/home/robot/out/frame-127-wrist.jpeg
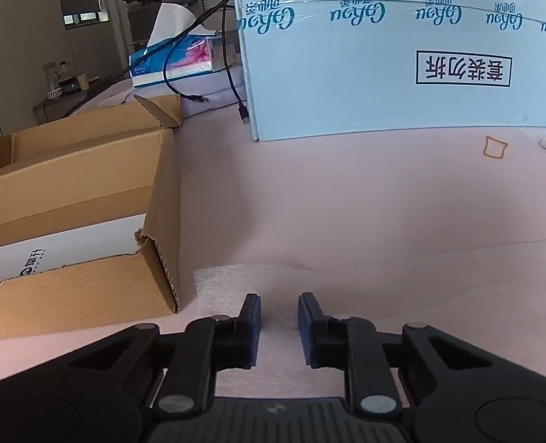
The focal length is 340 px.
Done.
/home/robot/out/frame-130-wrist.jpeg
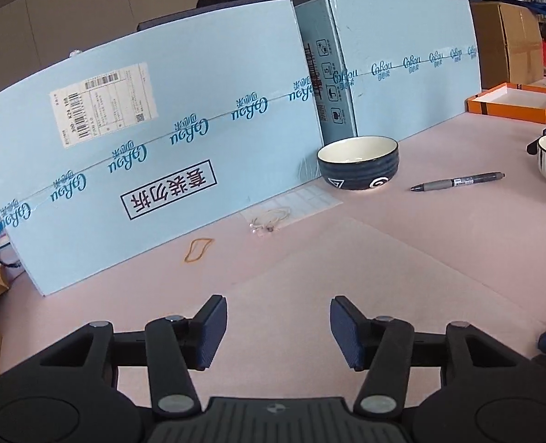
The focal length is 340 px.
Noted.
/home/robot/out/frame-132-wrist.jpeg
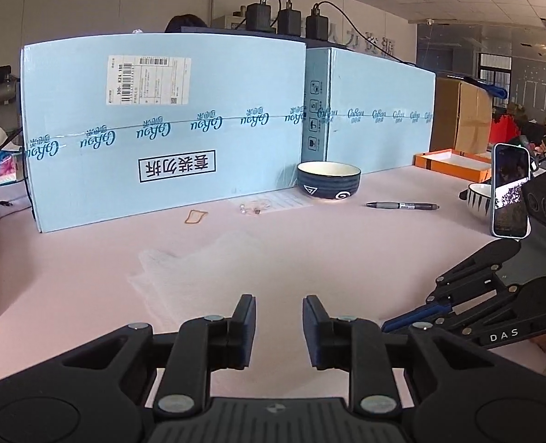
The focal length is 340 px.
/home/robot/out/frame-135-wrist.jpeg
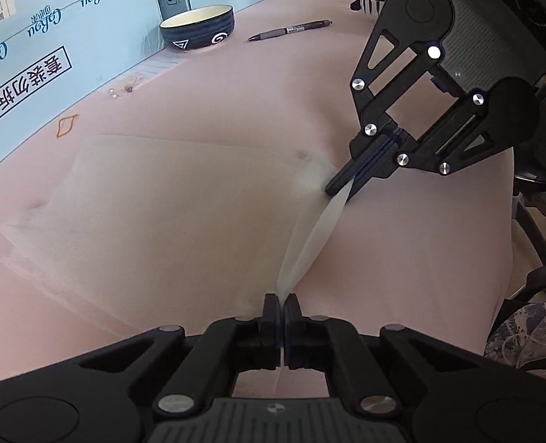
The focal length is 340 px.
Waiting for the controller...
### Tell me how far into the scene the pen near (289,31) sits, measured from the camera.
46.3 cm

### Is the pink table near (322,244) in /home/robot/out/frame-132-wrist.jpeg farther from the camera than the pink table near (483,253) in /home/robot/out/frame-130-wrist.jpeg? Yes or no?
yes

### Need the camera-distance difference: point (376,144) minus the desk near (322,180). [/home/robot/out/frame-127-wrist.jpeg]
4.4 cm

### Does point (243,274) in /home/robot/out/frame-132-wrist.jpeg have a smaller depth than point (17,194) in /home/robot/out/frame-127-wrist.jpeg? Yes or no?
no

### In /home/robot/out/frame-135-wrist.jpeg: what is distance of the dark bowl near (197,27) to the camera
41.6 cm

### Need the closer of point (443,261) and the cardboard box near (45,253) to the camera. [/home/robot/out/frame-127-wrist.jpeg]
point (443,261)

